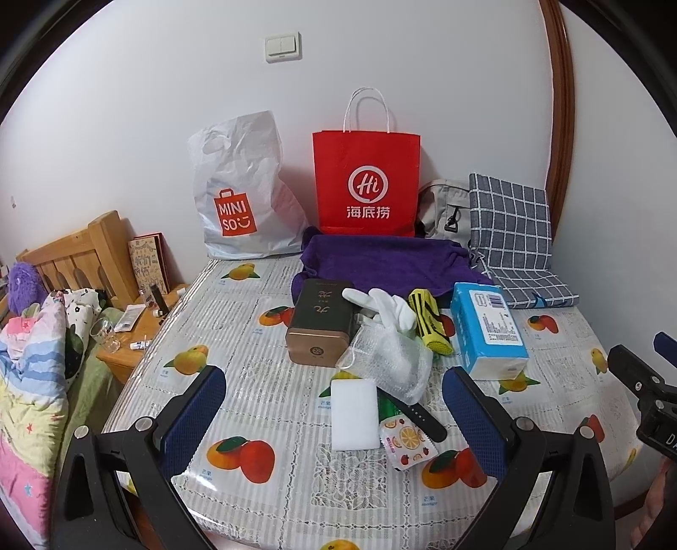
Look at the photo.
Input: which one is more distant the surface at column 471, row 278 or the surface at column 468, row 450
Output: The surface at column 471, row 278 is the farther one.
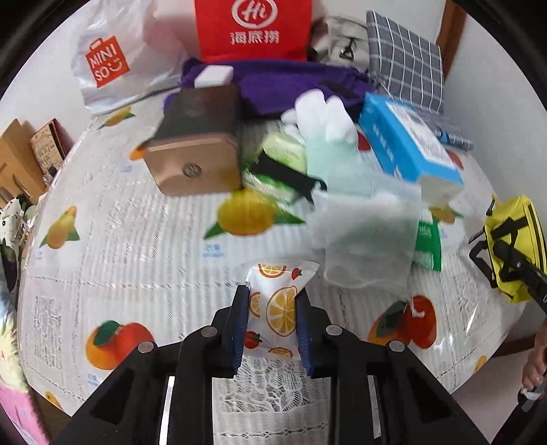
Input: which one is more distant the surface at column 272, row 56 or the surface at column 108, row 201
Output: The surface at column 272, row 56 is the farther one.
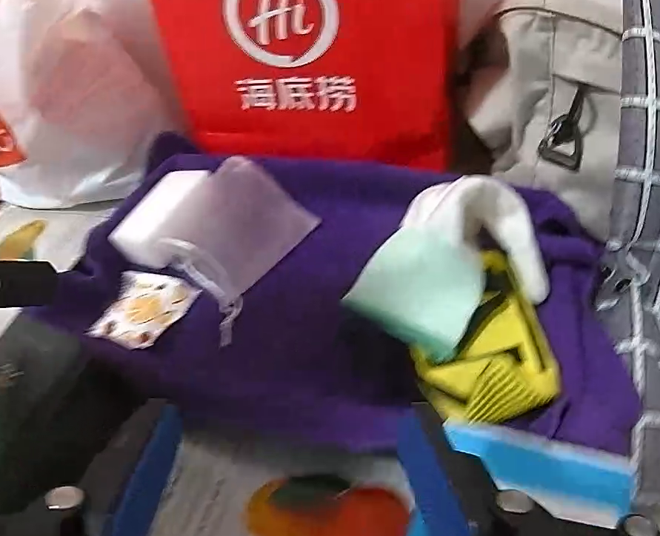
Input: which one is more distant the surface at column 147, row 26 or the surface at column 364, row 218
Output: The surface at column 147, row 26 is the farther one.
